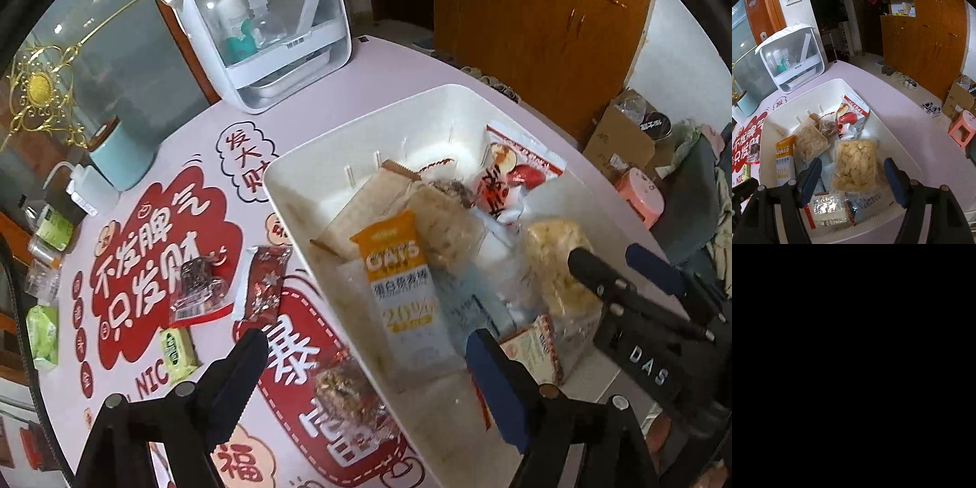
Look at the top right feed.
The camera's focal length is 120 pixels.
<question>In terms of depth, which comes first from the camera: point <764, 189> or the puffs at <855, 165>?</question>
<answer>point <764, 189></answer>
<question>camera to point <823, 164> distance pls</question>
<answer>21.2 cm</answer>
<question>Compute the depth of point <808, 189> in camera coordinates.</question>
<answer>7.0 cm</answer>
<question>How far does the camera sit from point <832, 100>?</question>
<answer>32.9 cm</answer>
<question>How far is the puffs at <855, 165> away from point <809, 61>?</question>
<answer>49.0 cm</answer>
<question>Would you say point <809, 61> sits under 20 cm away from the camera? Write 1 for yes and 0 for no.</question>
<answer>0</answer>
